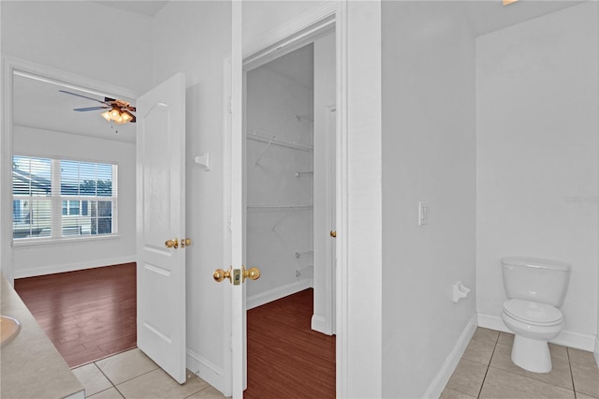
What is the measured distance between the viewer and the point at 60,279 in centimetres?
433

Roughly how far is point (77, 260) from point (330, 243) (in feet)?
15.4

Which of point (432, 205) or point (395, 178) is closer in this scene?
point (395, 178)

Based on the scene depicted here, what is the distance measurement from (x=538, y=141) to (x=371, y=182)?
7.57ft

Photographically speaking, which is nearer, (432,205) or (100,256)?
(432,205)

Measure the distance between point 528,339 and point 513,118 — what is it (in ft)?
6.11

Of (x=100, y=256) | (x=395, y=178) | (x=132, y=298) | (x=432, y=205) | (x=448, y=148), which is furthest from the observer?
(x=100, y=256)

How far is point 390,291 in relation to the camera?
4.08 ft

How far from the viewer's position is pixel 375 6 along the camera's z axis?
3.88ft

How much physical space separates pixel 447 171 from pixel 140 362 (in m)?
2.59

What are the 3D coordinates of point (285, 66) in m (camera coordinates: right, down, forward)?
(-0.16, -1.58, 3.47)

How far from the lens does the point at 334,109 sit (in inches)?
106

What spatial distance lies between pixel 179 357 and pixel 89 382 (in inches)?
24.4

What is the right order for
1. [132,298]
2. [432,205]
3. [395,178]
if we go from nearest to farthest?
[395,178] < [432,205] < [132,298]

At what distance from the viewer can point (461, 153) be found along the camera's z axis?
236cm

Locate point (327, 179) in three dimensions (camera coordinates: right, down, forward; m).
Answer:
(0.26, -0.19, 2.77)

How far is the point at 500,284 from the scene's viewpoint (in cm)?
272

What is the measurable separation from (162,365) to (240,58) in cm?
208

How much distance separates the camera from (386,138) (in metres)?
1.20

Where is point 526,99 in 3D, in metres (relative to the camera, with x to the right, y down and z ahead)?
(2.03, -0.89, 2.61)

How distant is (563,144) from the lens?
2.45 meters

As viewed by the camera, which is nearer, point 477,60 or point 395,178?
point 395,178

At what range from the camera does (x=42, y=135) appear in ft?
15.0
